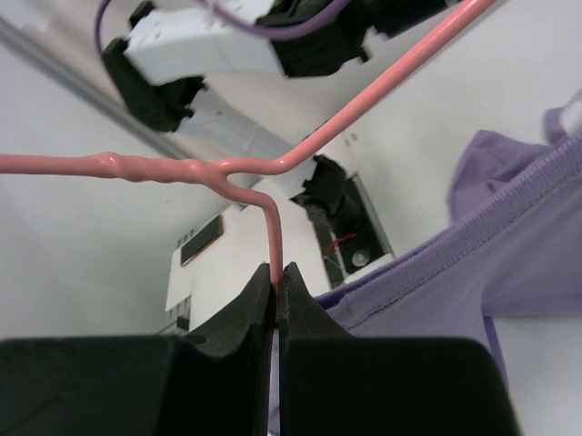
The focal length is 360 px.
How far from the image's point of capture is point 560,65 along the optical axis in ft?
1.675

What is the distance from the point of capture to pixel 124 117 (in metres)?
0.728

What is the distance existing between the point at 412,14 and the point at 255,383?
26.8 centimetres

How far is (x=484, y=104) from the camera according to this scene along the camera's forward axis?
1.866ft

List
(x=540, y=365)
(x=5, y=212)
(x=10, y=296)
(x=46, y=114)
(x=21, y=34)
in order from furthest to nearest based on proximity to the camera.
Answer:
(x=10, y=296) → (x=5, y=212) → (x=46, y=114) → (x=21, y=34) → (x=540, y=365)

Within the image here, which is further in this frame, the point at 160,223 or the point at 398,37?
the point at 160,223

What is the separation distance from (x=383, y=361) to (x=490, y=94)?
65.5cm

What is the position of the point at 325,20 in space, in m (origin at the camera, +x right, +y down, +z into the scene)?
(0.024, -0.147, 0.261)

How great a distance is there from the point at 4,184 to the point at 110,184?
241 mm

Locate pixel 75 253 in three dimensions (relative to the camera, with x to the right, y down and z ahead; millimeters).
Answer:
(-655, 100, 1072)

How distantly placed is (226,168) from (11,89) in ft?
2.685

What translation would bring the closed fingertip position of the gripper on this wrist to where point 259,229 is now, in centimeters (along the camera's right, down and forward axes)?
(-7.0, 0.0, 66.5)

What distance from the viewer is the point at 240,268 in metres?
0.789

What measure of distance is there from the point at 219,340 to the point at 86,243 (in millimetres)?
1145

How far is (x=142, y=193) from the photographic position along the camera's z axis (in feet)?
3.079

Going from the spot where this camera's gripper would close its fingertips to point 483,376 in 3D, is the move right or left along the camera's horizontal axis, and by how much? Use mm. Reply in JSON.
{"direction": "right", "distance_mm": 22}

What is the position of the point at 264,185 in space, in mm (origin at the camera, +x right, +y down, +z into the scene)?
(-70, -86, 885)

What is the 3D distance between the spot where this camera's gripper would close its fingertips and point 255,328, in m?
0.069

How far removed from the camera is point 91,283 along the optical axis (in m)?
1.190

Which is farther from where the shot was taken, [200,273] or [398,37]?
[200,273]

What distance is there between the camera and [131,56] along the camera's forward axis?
0.377m

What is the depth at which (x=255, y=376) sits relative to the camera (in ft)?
0.192

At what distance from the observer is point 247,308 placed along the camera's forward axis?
9.3cm

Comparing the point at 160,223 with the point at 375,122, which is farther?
the point at 160,223

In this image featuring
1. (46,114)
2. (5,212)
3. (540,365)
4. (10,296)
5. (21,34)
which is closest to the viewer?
(540,365)

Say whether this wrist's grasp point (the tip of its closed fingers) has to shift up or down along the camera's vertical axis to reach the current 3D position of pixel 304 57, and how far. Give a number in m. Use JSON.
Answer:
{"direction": "up", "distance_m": 0.157}

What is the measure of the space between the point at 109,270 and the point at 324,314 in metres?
1.230
